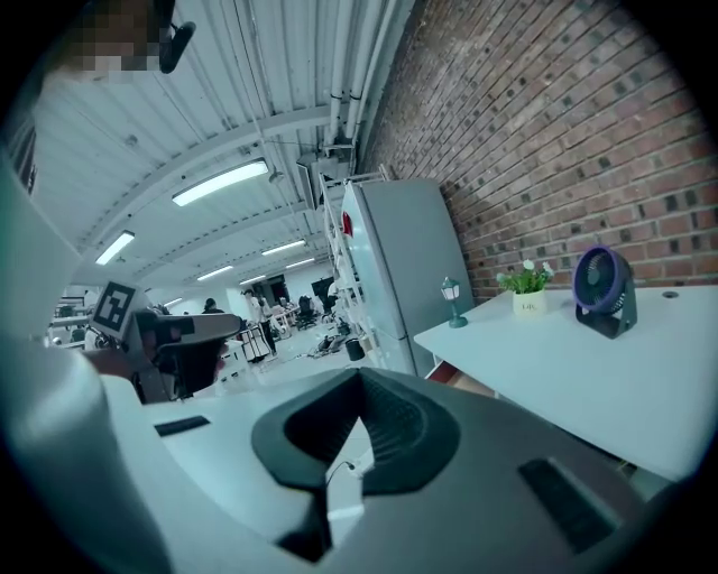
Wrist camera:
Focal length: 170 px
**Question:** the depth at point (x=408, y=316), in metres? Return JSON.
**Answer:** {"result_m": 0.82}

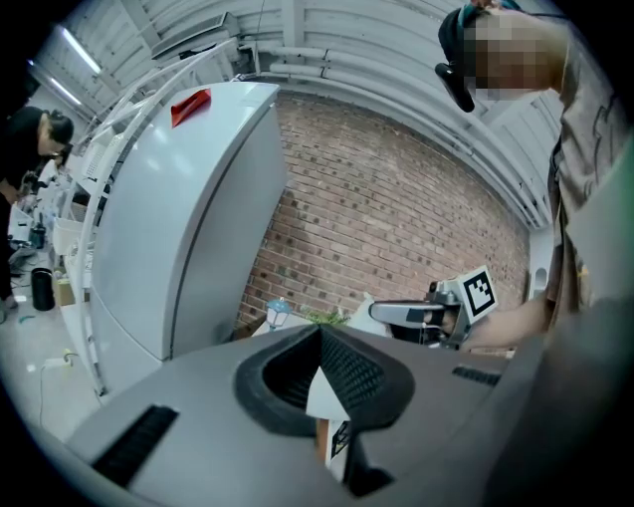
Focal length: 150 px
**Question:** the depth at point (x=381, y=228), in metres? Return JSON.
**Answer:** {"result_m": 0.91}

